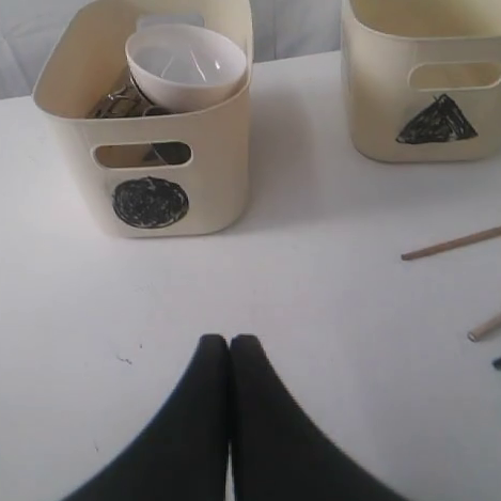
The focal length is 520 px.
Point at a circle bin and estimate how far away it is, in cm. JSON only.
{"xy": [139, 197], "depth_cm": 45.1}
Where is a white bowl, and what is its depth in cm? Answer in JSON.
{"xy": [188, 68], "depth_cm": 50.6}
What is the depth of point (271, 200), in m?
0.529
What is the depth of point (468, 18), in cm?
60.6
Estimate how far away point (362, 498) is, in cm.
6.1
